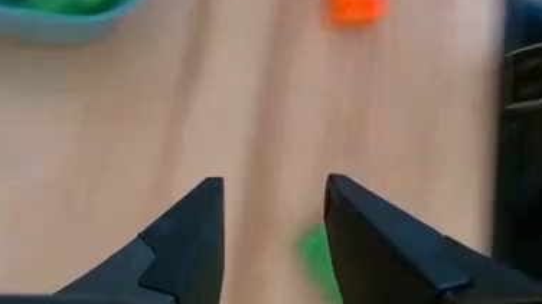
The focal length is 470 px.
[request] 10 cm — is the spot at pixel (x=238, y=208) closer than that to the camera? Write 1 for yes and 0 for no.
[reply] 0
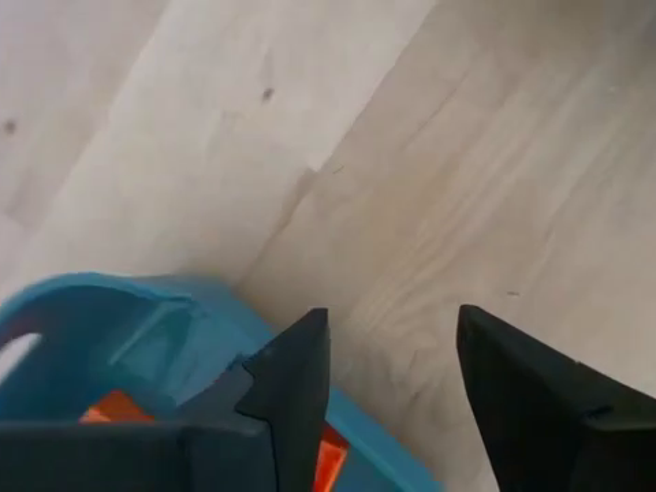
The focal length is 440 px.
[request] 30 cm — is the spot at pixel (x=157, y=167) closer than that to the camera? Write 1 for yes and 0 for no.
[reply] 1
